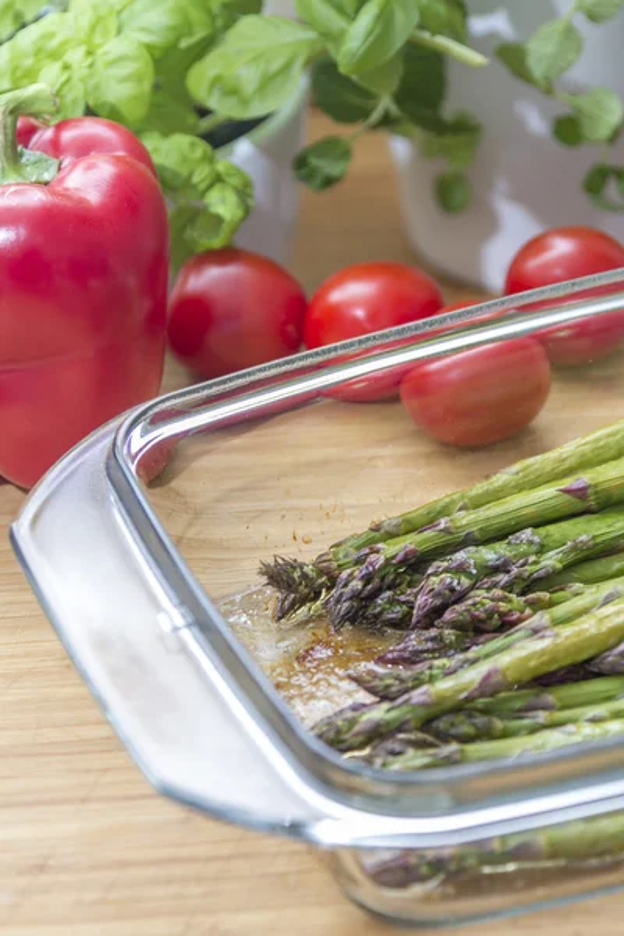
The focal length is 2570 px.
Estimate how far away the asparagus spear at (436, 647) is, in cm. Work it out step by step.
Edge pixels: (376, 662), (496, 633)
Real size ≈ 3.2 cm
Apparent size = √((496 - 376)² + (662 - 633)²) = 123 px
Distance = focal length × real size / apparent size = 2570 × 3.2 / 123 = 66.9 cm
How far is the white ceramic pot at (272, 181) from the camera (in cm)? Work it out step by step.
Edge pixels: (302, 79), (286, 265)
Real size ≈ 6.0 cm
Apparent size = √((302 - 286)² + (265 - 79)²) = 187 px
Distance = focal length × real size / apparent size = 2570 × 6.0 / 187 = 82.5 cm
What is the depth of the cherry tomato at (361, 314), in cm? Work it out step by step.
Edge pixels: (373, 261), (373, 401)
Real size ≈ 4.2 cm
Apparent size = 401 - 261 = 140 px
Distance = focal length × real size / apparent size = 2570 × 4.2 / 140 = 77.1 cm
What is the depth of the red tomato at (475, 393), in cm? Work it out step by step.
Edge pixels: (405, 410), (550, 368)
Real size ≈ 4.2 cm
Apparent size = √((550 - 405)² + (410 - 368)²) = 151 px
Distance = focal length × real size / apparent size = 2570 × 4.2 / 151 = 71.5 cm
